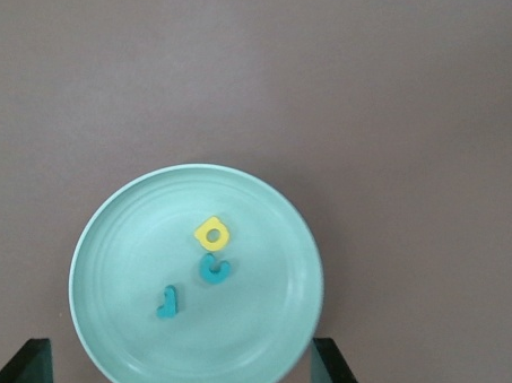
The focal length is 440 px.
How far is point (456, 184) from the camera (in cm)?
37.6
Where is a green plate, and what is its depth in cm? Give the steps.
Position in the image: (237, 332)
Opposite edges: (69, 287), (322, 287)
Apparent size = 322 - 69 = 253 px
Real size ≈ 19.7 cm
Depth = focal length * real size / apparent size = 440 * 19.7 / 253 = 34.3 cm
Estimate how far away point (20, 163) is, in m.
0.36
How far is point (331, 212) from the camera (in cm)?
37.2
